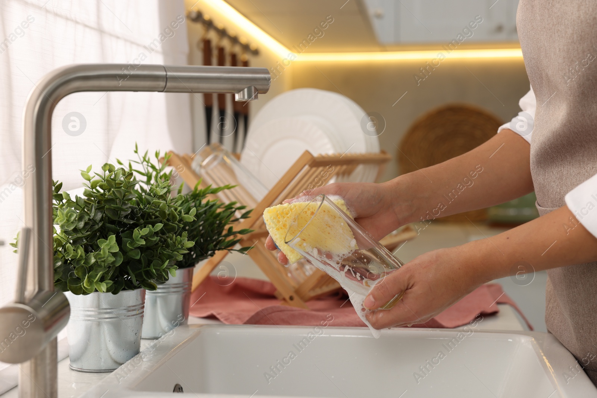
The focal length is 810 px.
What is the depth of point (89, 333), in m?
0.823
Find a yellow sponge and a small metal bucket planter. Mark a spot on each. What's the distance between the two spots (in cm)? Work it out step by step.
Yellow sponge: at (313, 233), depth ~ 76.9 cm
Small metal bucket planter: at (104, 329), depth ~ 82.3 cm
Offset across the image ~ 23.4 cm
Depth offset = 82.3 - 76.9 = 5.4 cm
Straight-line distance = sqrt(offset across the image**2 + depth offset**2) = sqrt(23.4**2 + 5.4**2) = 24.0 cm
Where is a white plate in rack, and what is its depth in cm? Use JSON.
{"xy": [312, 113], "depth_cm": 145.2}
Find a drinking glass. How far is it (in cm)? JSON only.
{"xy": [340, 247], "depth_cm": 77.8}
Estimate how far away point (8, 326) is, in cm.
62.0
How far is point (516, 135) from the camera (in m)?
0.938
